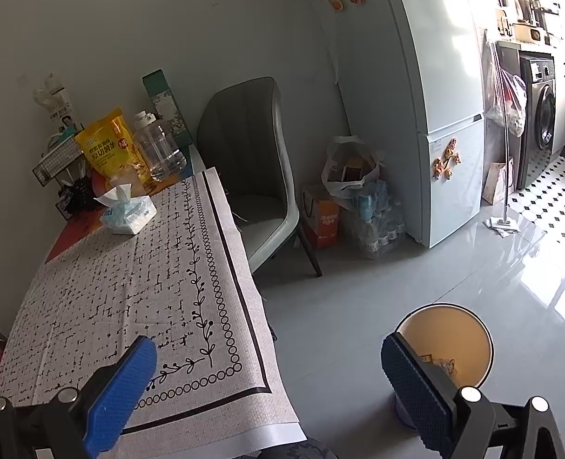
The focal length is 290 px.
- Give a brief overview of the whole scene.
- This is an indoor home space with a cloth-covered table on the left, holding a tissue pack and assorted packages and bottles, and a grey chair beside it. A tall fridge stands further back, with bags and bottles on the shiny grey floor next to it and a washing machine beyond. A round bin sits on the floor at the lower right, and two gripper fingers show at the bottom of the view.
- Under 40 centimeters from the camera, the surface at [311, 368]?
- Nope
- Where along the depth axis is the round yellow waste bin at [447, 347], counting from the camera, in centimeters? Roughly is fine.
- Close to 62 centimeters.
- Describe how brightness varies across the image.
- The left side is fairly dim, while the right side is brighter, with light glaring off the glossy floor.
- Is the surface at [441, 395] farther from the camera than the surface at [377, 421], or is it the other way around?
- It's the surface at [377, 421].
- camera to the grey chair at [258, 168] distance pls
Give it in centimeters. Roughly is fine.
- It's about 108 centimeters away.
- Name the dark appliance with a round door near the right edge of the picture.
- It looks like a front-loading washing machine.
